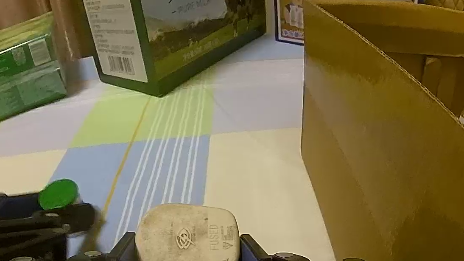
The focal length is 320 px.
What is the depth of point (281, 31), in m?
0.456
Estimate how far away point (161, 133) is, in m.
0.309
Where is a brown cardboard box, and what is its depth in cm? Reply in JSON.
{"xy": [413, 197], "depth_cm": 8.1}
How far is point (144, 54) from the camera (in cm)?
34.0
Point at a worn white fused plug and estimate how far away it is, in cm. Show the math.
Position in the image: (187, 245)
Opposite edges: (136, 244), (238, 257)
Size in pixels = sqrt((238 - 136)^2 + (257 - 244)^2) = 103 px
Real size: about 4.3 cm
Depth = focal length * real size / size in pixels = 320 * 4.3 / 103 = 13.4 cm
